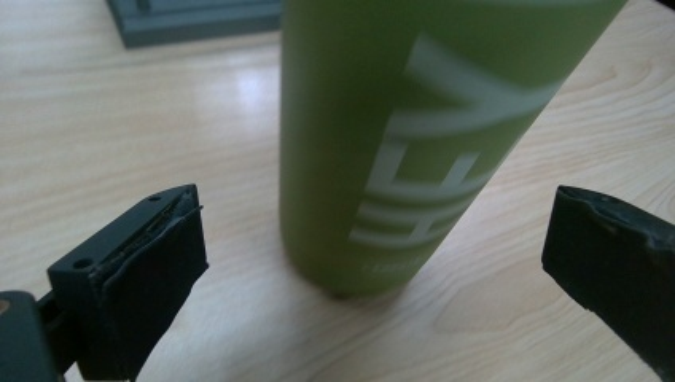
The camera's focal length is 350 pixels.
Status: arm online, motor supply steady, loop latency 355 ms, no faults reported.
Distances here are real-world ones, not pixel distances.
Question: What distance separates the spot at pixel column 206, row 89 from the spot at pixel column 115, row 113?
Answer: The direct distance between the spot at pixel column 206, row 89 and the spot at pixel column 115, row 113 works out to 54 millimetres.

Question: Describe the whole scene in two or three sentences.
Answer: A green cylindrical container with large pale lettering stands on a light wood-grain surface. Black gripper fingers are visible at the left and right of the view, with space between them and the container. Part of a dark, straight-edged object shows at the top left.

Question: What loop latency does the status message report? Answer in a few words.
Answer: 355 ms

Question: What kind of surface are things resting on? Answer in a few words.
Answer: A light wood-grain tabletop

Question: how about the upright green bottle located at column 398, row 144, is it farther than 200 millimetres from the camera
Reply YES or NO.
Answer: NO

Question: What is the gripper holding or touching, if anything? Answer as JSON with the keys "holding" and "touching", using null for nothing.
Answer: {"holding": null, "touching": null}

